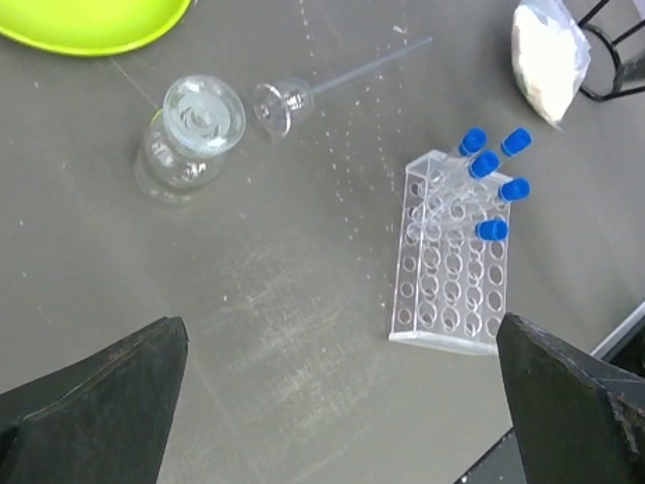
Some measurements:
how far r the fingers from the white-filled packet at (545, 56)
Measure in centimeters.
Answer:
39.5 centimeters
